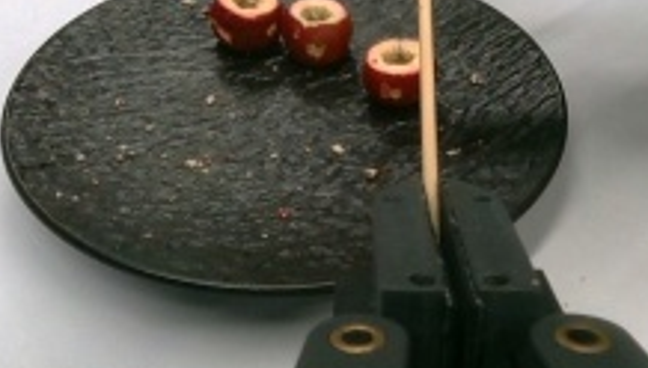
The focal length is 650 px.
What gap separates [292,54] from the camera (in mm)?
282

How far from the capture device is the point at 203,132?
24.6 centimetres

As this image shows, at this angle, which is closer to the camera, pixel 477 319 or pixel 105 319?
pixel 477 319

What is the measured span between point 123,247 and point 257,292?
0.04m

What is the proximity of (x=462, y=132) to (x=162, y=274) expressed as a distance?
0.12 metres

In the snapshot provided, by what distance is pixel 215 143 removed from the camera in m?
0.24

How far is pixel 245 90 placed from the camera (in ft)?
0.88

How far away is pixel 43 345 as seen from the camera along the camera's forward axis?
0.628ft

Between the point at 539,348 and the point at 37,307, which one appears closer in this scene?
the point at 539,348

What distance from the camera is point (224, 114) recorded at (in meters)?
0.26

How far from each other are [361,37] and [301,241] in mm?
129

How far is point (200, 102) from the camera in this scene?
0.853ft

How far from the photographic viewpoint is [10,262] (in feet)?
0.71

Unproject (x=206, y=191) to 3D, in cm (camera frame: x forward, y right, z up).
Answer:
(22.1, -3.9, -0.3)

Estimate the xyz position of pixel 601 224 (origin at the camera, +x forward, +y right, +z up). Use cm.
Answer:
(22.5, 10.0, -1.4)

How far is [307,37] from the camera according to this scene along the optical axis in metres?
0.27

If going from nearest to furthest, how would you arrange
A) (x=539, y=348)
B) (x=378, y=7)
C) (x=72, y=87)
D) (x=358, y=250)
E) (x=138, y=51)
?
(x=539, y=348)
(x=358, y=250)
(x=72, y=87)
(x=138, y=51)
(x=378, y=7)

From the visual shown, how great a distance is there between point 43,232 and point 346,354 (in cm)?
18.4

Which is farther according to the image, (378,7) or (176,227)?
(378,7)

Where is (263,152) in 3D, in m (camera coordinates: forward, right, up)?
(0.238, -0.022, 0.011)

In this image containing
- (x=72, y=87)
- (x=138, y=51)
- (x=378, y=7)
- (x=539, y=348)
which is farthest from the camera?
(x=378, y=7)

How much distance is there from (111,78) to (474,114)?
0.14m

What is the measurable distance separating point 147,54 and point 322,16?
0.250 ft
